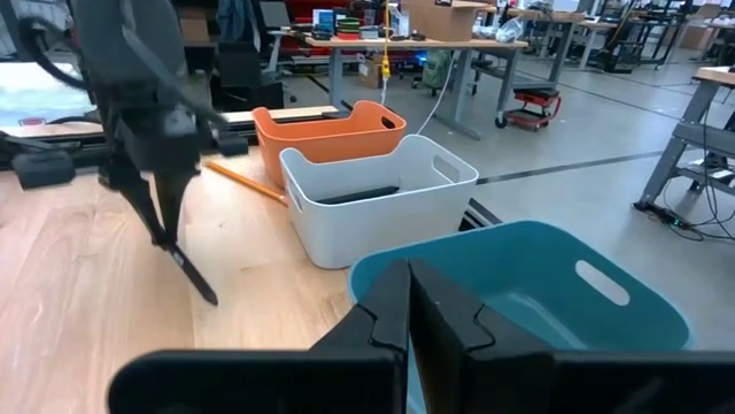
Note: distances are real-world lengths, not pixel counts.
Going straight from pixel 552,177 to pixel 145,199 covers 2.7 metres.
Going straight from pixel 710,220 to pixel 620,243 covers 0.8 metres.
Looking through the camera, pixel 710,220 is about 2.2 metres away.
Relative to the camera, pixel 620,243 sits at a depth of 1.9 metres.
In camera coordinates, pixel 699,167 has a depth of 2.3 metres.
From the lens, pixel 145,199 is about 0.3 metres away.
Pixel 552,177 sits 2.5 metres from the camera.
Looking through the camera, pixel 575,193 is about 2.4 metres away.
